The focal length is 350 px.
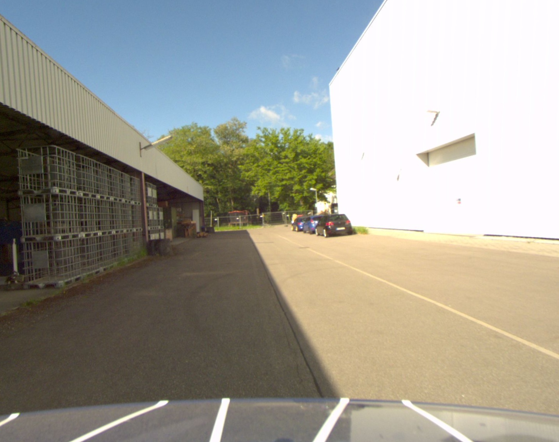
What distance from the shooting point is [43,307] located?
21.4 feet

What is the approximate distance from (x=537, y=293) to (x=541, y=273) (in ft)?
6.44

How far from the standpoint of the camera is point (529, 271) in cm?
907

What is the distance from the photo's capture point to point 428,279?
9048mm

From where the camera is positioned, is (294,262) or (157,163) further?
(157,163)

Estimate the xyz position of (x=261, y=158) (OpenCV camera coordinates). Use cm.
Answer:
(-317, -938, 5303)

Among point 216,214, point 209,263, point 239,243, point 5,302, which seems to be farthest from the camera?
point 216,214

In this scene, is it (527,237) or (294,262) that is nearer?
(294,262)

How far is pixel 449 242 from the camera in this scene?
52.6 feet

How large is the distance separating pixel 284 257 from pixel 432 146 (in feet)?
33.9

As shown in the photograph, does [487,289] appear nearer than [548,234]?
Yes

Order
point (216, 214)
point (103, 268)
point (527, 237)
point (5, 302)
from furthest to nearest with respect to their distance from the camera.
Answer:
point (216, 214)
point (527, 237)
point (103, 268)
point (5, 302)

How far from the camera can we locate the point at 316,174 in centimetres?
5190

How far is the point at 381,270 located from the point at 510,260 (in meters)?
3.44

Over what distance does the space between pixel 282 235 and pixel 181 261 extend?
16878mm

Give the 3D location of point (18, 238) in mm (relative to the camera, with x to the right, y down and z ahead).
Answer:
(-6761, 456, 8141)

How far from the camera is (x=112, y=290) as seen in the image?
8.45 m

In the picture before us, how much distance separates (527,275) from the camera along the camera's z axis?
8.58m

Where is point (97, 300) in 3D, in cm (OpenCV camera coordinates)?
(-409, 178, 728)

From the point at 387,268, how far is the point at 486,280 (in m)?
2.80

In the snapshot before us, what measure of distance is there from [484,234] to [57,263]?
15.9 meters

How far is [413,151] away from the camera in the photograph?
21.3m

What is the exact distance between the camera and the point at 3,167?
628 inches
